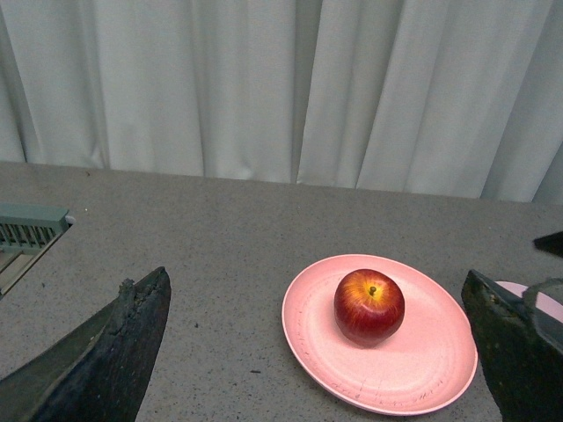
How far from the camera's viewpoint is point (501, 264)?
1.855 ft

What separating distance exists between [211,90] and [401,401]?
0.593 metres

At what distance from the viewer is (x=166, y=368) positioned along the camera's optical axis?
380 millimetres

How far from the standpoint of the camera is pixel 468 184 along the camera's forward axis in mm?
734

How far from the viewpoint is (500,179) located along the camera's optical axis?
0.744m

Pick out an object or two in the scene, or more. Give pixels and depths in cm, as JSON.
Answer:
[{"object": "plate", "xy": [387, 374], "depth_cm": 38.2}, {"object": "apple", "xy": [369, 306], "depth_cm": 37.9}]

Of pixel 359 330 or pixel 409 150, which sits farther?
pixel 409 150

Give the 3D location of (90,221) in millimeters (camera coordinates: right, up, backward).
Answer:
(-333, -10, -608)

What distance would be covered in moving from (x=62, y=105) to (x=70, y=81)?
0.055m

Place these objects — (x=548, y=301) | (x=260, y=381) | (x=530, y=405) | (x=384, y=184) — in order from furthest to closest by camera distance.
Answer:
(x=384, y=184) > (x=548, y=301) > (x=260, y=381) > (x=530, y=405)

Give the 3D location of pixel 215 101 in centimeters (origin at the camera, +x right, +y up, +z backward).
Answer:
(-12.9, 22.4, -68.4)

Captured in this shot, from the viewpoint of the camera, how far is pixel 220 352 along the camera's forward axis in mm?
400

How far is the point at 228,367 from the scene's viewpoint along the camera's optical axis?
38.5cm

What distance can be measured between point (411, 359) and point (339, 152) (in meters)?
0.436

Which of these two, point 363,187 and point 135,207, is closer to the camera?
point 135,207

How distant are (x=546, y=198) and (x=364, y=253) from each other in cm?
48.8

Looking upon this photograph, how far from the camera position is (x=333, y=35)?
0.586 m

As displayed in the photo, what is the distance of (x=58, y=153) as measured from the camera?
76.6 cm
